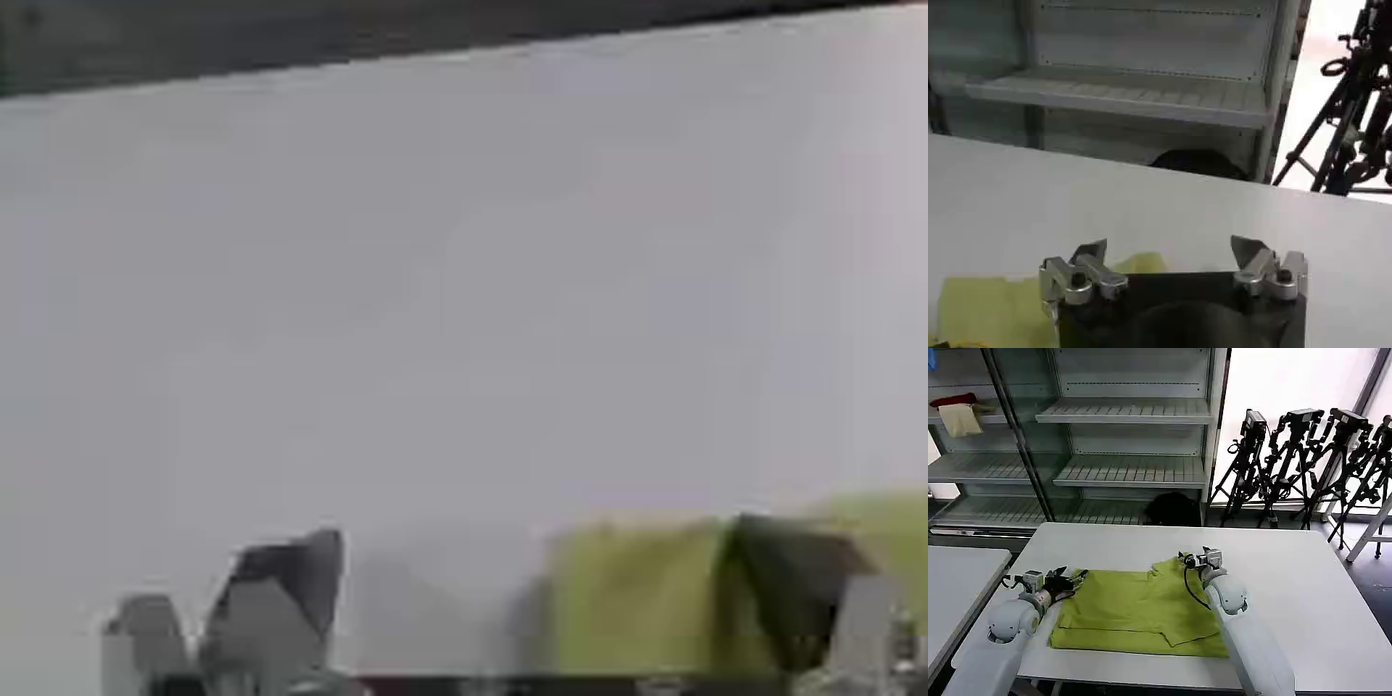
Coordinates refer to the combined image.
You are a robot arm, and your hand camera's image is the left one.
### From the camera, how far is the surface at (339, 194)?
Its depth is about 35.7 cm.

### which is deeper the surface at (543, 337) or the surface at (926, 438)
The surface at (543, 337) is further away.

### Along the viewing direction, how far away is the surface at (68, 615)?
Approximately 23.0 cm.

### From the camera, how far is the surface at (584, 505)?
It's roughly 24.4 cm from the lens.

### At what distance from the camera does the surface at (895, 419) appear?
25.9 cm from the camera.

